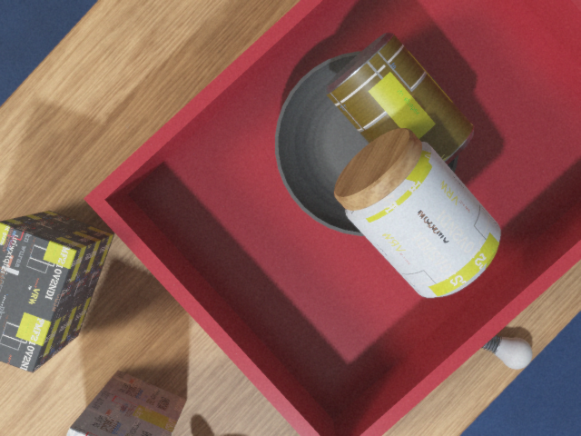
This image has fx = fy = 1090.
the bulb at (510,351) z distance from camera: 96.1 cm.
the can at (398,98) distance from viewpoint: 86.2 cm.
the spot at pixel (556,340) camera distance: 176.3 cm.
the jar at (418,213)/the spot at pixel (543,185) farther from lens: The spot at pixel (543,185).
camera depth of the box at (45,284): 81.4 cm.
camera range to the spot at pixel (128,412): 87.5 cm.
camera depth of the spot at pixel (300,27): 90.3 cm.
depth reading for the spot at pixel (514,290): 88.6 cm.
